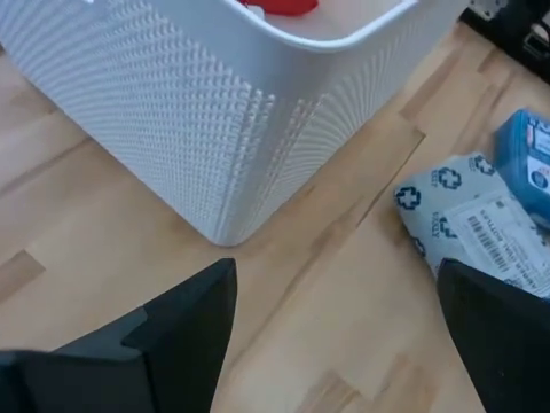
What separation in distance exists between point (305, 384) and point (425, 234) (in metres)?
0.172

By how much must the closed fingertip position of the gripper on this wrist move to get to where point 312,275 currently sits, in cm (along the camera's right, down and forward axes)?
(1.4, 4.0, 21.4)

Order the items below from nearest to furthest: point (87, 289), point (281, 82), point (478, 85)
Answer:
point (281, 82) → point (87, 289) → point (478, 85)

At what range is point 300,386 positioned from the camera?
0.276 meters

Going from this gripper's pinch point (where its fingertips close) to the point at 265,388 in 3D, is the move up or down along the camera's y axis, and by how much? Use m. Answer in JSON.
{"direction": "down", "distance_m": 0.112}

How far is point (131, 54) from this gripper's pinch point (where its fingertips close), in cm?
15.0

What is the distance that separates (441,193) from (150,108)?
0.883 ft

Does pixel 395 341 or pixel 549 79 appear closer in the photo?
pixel 395 341

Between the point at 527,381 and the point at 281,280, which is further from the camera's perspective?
the point at 281,280

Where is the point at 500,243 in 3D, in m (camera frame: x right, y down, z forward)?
(0.211, 0.035, 0.330)

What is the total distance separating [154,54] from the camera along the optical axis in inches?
6.76

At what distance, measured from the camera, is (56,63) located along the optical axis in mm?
268

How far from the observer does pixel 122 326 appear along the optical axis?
68mm

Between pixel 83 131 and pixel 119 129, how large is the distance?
87 millimetres

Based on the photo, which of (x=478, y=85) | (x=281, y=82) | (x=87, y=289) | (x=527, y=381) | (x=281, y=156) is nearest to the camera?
(x=527, y=381)

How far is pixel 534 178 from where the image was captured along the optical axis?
0.391 m

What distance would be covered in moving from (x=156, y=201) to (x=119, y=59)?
5.67 inches

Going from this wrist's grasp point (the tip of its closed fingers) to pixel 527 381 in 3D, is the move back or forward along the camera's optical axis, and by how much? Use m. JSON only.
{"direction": "back", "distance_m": 0.042}

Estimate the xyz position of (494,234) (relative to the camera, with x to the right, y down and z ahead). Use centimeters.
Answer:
(20.8, 2.6, 33.3)

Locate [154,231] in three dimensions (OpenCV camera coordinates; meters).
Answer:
(-0.097, 0.020, 0.309)

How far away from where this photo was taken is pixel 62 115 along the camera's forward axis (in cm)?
33.9

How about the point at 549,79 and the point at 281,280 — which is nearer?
the point at 281,280

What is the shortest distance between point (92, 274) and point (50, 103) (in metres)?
0.165

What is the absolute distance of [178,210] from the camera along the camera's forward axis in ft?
1.012

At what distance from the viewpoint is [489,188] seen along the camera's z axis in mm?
358

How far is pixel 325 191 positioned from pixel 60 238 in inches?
9.01

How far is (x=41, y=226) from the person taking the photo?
0.290 meters
